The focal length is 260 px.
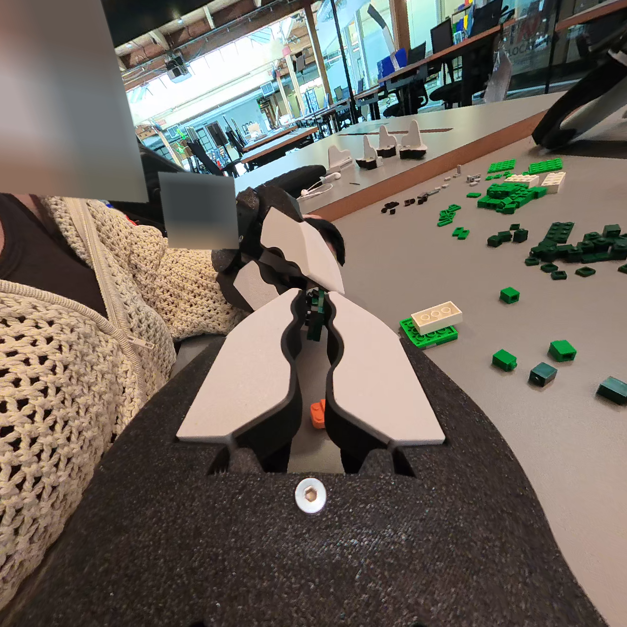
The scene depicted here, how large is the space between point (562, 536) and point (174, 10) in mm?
5545

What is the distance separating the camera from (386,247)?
1.110 ft

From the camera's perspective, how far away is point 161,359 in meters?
0.267

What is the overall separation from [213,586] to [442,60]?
11.827ft

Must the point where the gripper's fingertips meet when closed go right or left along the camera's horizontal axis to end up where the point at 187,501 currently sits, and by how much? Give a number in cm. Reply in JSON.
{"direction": "left", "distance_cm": 2.3}

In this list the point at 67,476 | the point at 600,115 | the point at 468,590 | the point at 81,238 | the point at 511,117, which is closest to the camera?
the point at 468,590

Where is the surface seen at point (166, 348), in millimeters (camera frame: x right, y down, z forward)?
(-158, 38, 282)

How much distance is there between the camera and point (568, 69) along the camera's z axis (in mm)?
3346

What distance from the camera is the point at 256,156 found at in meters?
2.395

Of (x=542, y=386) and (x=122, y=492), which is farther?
(x=542, y=386)

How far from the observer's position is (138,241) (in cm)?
34.3

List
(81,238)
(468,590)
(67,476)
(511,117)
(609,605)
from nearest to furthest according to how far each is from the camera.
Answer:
(468,590)
(609,605)
(67,476)
(81,238)
(511,117)

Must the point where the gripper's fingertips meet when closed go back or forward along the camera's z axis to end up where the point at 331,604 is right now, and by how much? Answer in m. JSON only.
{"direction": "back", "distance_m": 0.105}

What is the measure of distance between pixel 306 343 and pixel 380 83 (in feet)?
13.740

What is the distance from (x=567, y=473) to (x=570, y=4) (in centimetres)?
546.9

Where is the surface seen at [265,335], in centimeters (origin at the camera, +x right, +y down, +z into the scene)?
(-1.7, 0.8, 9.5)

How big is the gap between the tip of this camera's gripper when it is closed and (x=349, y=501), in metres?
0.105

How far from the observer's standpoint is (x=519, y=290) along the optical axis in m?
0.211

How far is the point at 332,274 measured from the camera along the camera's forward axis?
148 mm

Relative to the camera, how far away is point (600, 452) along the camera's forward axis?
0.400 feet

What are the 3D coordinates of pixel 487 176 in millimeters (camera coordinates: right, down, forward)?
(260, -205, 394)

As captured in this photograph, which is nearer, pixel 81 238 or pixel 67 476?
pixel 67 476

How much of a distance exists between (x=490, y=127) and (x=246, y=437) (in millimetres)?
654

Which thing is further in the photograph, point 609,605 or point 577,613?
point 609,605

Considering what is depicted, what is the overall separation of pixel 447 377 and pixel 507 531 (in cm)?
3.8

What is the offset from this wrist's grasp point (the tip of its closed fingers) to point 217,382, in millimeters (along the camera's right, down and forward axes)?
(-28, 30, -66)

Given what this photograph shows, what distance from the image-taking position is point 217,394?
2.88 inches
